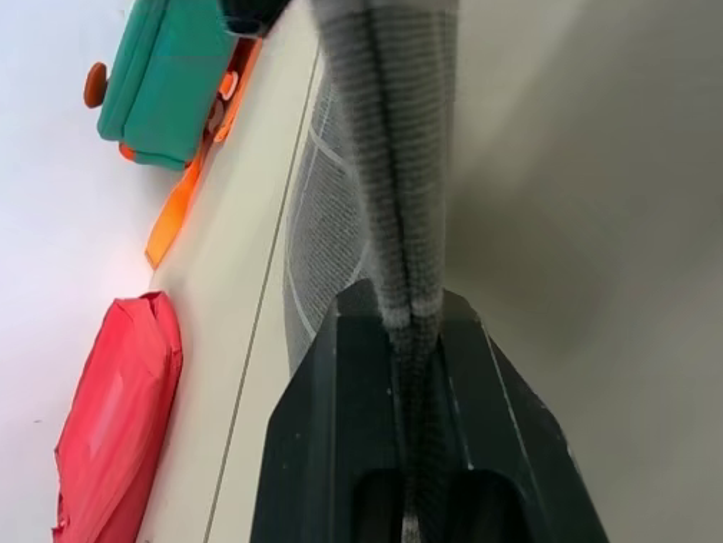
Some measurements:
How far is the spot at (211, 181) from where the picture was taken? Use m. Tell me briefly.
0.522m, roughly.
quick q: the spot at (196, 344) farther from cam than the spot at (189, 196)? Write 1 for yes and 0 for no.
0
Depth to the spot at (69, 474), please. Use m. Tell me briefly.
About 0.489m from the camera.
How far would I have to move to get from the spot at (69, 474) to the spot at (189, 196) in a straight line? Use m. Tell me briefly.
Just about 0.281m.
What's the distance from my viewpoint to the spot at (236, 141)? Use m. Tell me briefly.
Depth: 0.472m.
